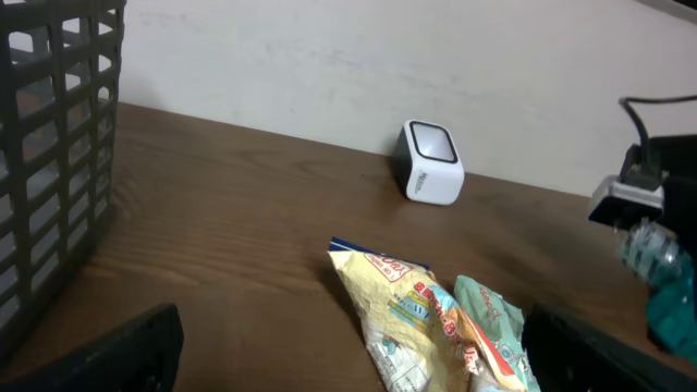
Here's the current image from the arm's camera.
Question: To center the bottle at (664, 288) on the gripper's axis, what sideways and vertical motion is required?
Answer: right: 0.232m, then down: 0.102m

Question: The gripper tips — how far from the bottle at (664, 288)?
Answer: 0.286m

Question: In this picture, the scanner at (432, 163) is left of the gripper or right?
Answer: right

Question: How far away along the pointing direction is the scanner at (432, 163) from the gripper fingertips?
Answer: 0.400m

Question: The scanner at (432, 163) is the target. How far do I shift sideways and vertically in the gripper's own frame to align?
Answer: right: 0.116m, then down: 0.107m

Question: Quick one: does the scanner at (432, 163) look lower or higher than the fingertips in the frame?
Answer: higher

